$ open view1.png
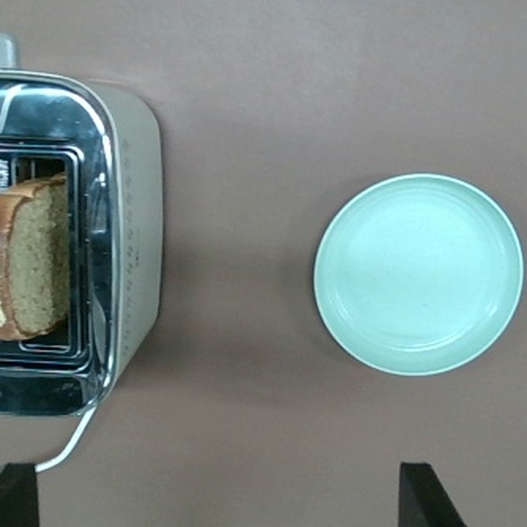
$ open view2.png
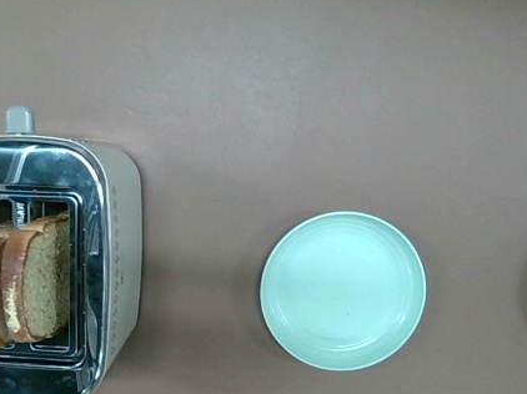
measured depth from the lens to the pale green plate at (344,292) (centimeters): 60.0
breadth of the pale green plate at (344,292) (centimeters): 20.0
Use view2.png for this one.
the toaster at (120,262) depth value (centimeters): 48.2
